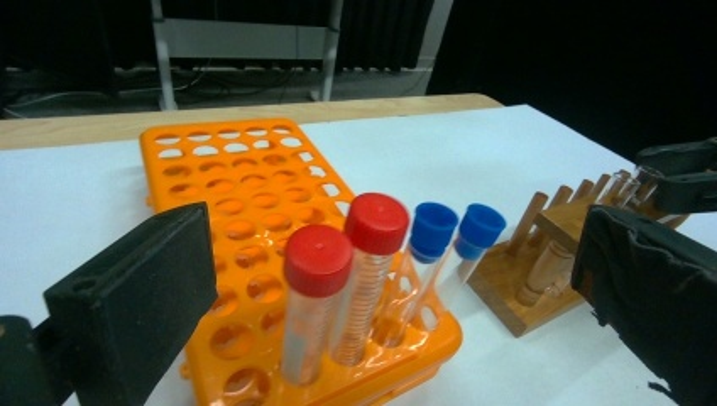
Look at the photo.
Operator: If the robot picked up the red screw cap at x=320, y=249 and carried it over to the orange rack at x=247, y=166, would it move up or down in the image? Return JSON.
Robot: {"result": "up"}
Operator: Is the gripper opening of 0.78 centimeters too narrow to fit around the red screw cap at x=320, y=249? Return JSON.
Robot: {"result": true}
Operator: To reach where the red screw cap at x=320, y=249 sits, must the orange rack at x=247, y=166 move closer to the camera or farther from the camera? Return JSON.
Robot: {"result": "closer"}
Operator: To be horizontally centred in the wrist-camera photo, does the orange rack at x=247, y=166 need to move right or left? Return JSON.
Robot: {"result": "right"}
